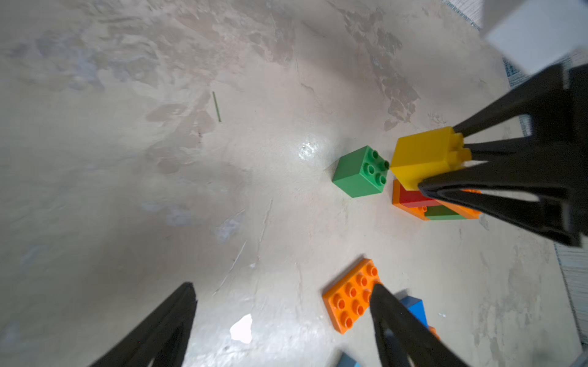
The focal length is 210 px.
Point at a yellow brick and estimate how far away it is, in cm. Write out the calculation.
Position in the image: (429, 153)
Edge pixels: (417, 134), (437, 174)
Apparent size = sqrt((437 - 417)^2 + (174 - 134)^2) = 45 px
True size: about 3.4 cm
Depth = focal length * true size / apparent size = 210 * 3.4 / 45 = 15.9 cm
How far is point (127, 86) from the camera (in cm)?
14.9
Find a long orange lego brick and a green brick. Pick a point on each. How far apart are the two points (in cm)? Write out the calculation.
Long orange lego brick: pixel (346, 300), depth: about 18.2 cm
Green brick: pixel (362, 168), depth: about 18.8 cm
Difference across the image: about 11.0 cm
Depth difference = 18.8 - 18.2 = 0.6 cm
Straight-line distance = sqrt(difference across the image^2 + depth difference^2) = sqrt(11.0^2 + 0.6^2) = 11.0 cm
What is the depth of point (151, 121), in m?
0.152
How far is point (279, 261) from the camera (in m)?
0.172
